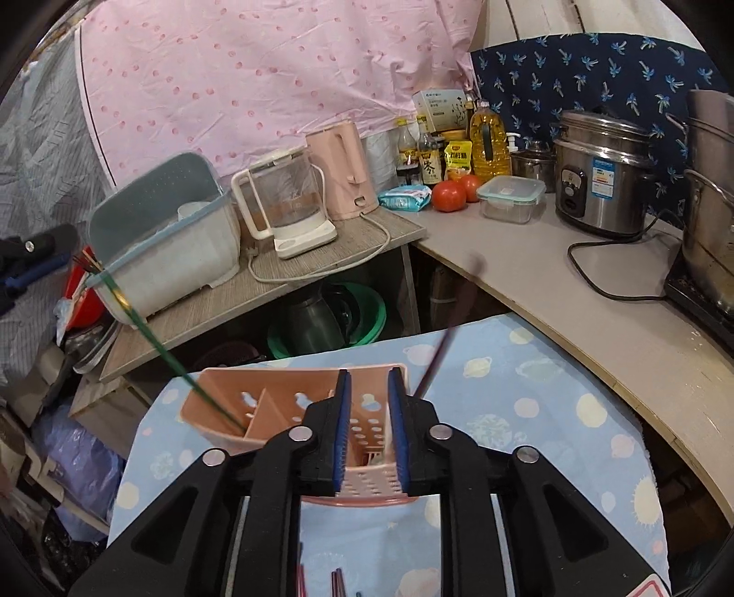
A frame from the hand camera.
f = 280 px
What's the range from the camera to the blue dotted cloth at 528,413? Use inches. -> about 10.7 in
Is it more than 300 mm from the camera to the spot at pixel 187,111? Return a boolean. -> true
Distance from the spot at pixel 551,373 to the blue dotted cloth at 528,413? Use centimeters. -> about 7.2 cm
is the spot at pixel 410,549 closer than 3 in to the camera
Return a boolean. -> false
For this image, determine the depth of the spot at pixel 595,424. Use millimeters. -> about 230 mm
